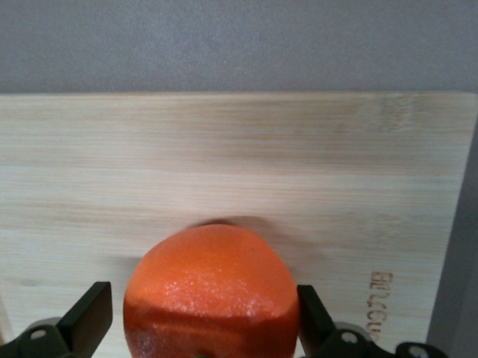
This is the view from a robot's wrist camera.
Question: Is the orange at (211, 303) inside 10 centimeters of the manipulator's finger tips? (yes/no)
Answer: Yes

